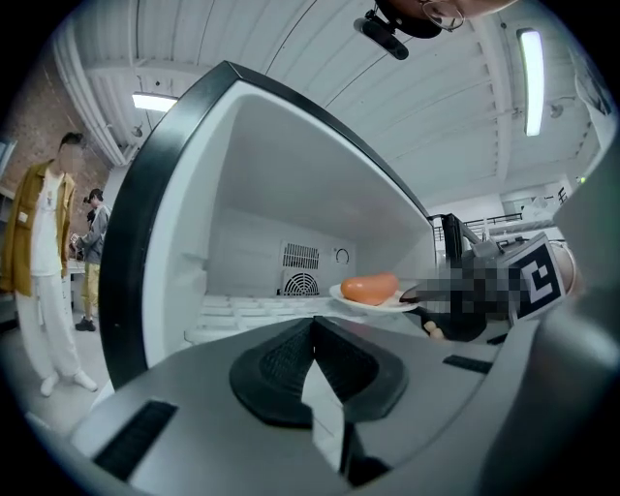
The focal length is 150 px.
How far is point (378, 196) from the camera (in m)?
0.173
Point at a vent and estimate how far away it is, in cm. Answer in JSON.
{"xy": [295, 256], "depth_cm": 29.5}
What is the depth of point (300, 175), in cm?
14.6
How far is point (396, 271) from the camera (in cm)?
29.8
